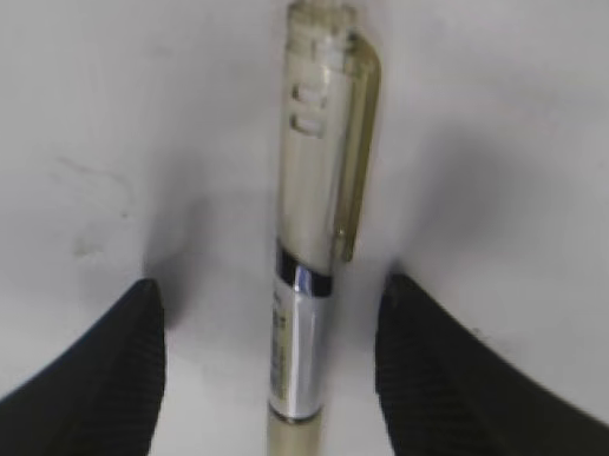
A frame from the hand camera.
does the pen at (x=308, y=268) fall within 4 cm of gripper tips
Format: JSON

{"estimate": true}

